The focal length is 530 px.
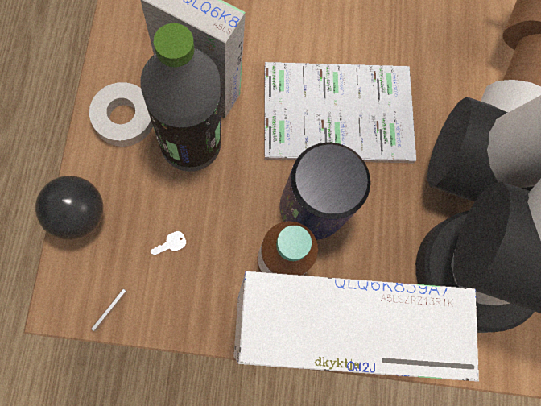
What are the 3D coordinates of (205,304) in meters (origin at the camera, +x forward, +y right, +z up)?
(0.561, -0.068, -0.107)

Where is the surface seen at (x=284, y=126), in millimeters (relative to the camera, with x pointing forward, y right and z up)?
(609, 16, 87)

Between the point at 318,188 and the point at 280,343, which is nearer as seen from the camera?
the point at 280,343

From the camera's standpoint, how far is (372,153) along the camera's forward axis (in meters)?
0.610

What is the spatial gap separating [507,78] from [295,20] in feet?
0.825

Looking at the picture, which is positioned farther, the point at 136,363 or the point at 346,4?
the point at 136,363

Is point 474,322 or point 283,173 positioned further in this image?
point 283,173

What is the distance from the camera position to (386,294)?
379 millimetres

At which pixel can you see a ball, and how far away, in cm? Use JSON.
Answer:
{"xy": [69, 208], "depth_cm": 50.9}

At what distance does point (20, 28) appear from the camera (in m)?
1.539

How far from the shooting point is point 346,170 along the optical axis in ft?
1.622

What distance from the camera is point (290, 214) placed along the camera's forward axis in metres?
0.541

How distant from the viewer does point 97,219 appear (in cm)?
53.6

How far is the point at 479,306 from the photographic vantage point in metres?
0.549

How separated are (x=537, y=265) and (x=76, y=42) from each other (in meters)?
1.457

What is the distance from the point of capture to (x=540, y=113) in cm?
44.1

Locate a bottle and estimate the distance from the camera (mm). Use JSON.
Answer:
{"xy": [287, 250], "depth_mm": 469}

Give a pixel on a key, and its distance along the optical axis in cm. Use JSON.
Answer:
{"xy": [171, 243], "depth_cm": 57.1}

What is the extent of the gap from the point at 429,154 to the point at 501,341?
0.712 feet

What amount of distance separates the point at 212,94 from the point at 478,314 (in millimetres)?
342

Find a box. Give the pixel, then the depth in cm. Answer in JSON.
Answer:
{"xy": [357, 326], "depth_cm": 37.1}
